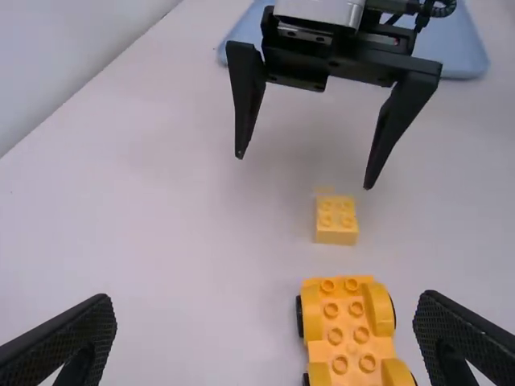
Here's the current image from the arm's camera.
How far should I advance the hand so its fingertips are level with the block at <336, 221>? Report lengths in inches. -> 5.8in
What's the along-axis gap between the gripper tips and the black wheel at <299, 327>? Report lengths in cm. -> 7.8cm
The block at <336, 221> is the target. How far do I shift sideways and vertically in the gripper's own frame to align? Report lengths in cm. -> right by 5.7cm; down by 5.6cm
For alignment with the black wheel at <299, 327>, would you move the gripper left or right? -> right
